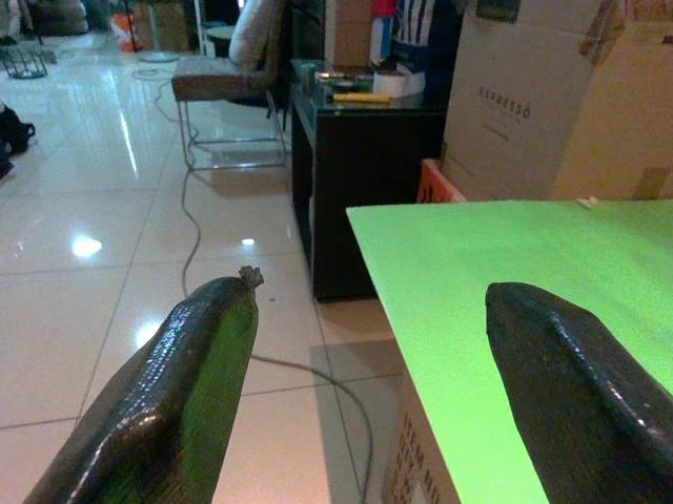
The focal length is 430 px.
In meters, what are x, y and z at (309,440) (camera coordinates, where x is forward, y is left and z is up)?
(0.857, 0.067, -0.376)

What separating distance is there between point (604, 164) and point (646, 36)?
159 millimetres

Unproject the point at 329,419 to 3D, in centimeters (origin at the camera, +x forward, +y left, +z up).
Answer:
(89.7, 2.8, -34.9)

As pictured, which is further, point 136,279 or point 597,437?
point 136,279

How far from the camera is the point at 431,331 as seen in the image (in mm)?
357

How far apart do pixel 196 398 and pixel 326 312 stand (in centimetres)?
109.1

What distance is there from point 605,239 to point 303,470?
656mm

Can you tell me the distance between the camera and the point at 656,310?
400mm

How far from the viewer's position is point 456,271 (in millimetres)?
434

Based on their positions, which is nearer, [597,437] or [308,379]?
[597,437]

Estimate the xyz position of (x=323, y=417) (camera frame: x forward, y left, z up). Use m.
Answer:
(0.900, 0.041, -0.345)

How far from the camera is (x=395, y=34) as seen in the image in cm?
112.7

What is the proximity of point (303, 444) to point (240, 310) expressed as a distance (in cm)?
84.9

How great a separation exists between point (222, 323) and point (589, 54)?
592mm

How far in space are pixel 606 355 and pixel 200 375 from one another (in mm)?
64

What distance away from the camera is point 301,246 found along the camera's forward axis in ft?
4.542

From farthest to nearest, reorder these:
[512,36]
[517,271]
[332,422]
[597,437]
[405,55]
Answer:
[405,55] > [332,422] > [512,36] > [517,271] > [597,437]

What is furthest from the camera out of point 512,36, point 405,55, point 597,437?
point 405,55

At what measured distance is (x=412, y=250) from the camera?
0.463 metres

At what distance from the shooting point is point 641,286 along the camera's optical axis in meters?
0.433

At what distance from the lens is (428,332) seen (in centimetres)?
35.5

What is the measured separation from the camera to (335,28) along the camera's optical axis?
1.146m

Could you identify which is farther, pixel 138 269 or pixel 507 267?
pixel 138 269
